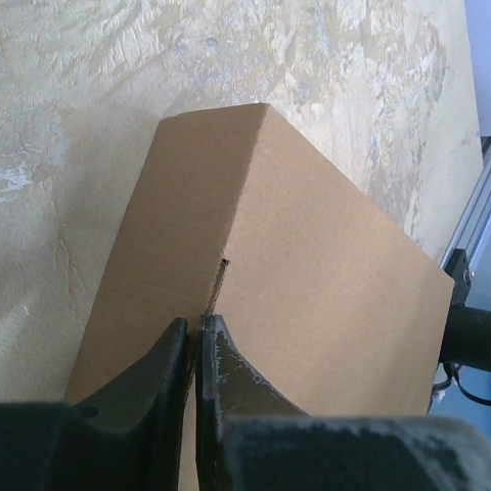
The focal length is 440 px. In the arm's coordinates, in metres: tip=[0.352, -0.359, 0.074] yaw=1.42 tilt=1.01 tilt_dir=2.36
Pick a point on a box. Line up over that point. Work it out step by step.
Box: pixel (328, 294)
Going straight down, the gripper lands at: (151, 308)
Offset right in the picture ~ 0.075 m
Offset up in the picture ~ 0.000 m
Picture right, in the arm's axes = (cos(yaw), sin(yaw)) = (cos(1.42), sin(1.42)) = (0.150, 0.989)
Picture up, in the arm's axes = (-sin(yaw), cos(yaw)) = (-0.989, 0.150)
Move = offset right * picture right + offset up * picture up = 0.075 * (0.150, 0.989) + 0.000 * (-0.989, 0.150) = (0.011, 0.074) m
Target = tip + move = (0.352, -0.359) + (0.011, 0.074) = (0.363, -0.285) m
Length of the move = sqrt(0.011**2 + 0.074**2) = 0.075 m
Lined up before the move (within 0.02 m)? 0.075 >= 0.02, so no
